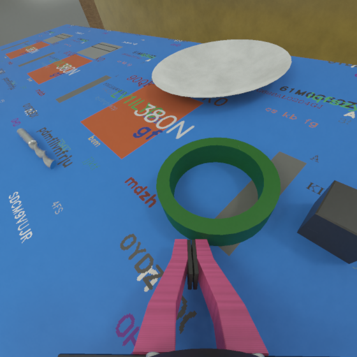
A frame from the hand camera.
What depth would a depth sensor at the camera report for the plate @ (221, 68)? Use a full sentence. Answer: The plate @ (221, 68) has a depth from the camera of 12.5 inches.
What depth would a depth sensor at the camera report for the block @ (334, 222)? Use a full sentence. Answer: The block @ (334, 222) has a depth from the camera of 4.1 inches.
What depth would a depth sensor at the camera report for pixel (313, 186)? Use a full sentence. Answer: Pixel (313, 186) has a depth from the camera of 6.1 inches.
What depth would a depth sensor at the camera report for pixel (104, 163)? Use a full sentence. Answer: Pixel (104, 163) has a depth from the camera of 8.5 inches.
